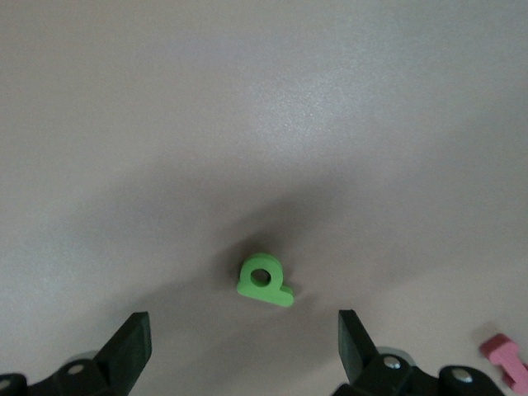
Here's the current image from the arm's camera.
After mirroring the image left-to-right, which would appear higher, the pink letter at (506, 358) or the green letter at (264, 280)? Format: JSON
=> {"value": "the green letter"}
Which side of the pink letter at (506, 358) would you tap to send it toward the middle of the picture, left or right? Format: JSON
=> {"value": "right"}
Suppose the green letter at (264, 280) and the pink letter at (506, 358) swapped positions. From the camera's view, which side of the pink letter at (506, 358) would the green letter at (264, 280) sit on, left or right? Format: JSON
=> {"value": "right"}
